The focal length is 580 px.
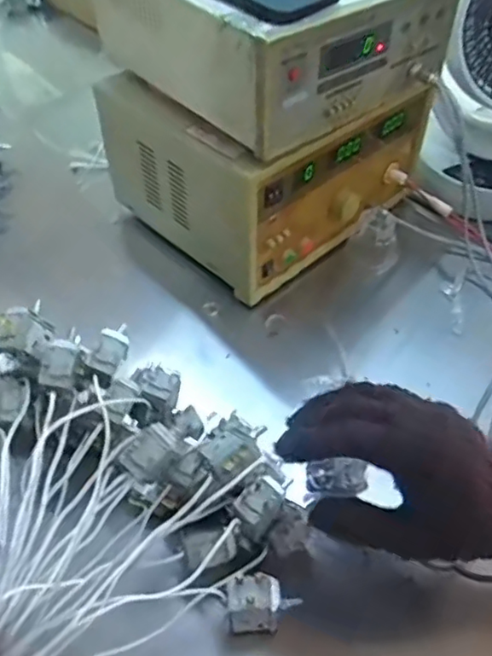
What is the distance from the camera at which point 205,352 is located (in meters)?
0.654

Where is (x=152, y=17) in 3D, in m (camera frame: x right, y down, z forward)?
(-0.087, -0.290, 0.553)

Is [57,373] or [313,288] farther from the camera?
[313,288]

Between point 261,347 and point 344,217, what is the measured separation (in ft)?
0.603

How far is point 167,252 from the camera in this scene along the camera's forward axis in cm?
74.4

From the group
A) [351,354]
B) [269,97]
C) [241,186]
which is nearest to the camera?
[269,97]

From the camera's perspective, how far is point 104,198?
76.3 cm

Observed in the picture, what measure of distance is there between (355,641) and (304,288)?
0.364m

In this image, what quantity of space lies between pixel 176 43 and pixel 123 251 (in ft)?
0.903

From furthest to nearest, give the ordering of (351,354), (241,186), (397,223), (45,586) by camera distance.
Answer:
(397,223) > (351,354) > (241,186) > (45,586)

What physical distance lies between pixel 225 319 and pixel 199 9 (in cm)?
30.4

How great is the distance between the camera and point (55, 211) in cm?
77.2

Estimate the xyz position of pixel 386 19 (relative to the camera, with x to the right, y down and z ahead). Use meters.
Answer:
(0.127, -0.279, 0.518)

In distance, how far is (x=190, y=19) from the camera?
1.652ft

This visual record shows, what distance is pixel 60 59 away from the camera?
125.7 centimetres

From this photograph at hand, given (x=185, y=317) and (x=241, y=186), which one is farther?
(x=185, y=317)

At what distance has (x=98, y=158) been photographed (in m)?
0.812

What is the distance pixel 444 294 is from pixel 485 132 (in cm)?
28.1

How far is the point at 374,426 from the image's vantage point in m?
0.363

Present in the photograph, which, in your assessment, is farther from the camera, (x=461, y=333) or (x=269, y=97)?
(x=461, y=333)

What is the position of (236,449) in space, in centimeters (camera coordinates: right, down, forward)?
(-0.6, 8.9, 42.9)

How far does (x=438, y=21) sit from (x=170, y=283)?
16.02 inches

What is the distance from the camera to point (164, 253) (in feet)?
2.447
